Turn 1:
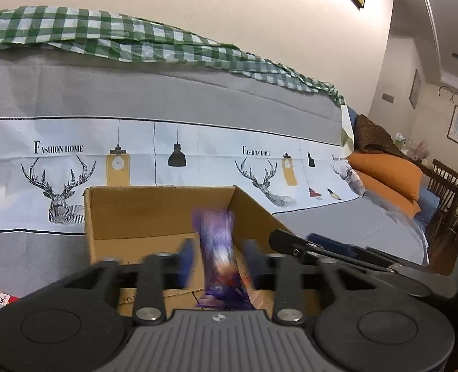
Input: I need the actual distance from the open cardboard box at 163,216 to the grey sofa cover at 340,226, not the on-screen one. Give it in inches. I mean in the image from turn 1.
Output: 23.4 inches.
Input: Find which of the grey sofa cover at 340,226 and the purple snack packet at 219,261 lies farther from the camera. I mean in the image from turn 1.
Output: The grey sofa cover.
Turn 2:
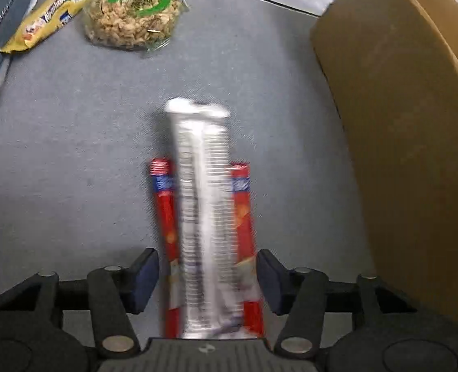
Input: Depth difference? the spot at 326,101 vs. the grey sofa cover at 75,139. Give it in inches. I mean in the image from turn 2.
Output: 3.0 inches.
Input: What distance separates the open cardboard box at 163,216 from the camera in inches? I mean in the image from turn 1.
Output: 15.8 inches.
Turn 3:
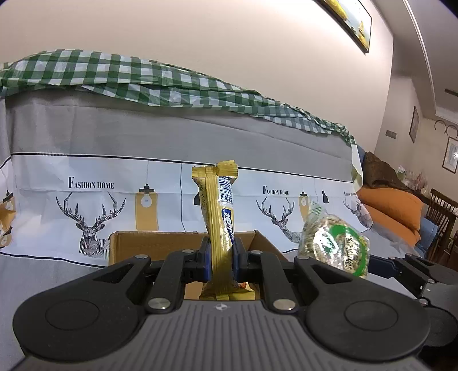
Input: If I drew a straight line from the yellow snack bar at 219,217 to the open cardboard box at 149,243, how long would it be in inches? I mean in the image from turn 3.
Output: 8.6 inches.
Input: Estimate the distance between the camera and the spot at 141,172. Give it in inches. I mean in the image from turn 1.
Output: 22.8 inches.
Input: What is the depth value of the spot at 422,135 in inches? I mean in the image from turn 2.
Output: 6.8 inches.
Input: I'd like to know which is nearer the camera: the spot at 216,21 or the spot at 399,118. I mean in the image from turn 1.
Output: The spot at 216,21.
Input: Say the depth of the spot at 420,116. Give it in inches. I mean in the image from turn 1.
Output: 103.7 inches.
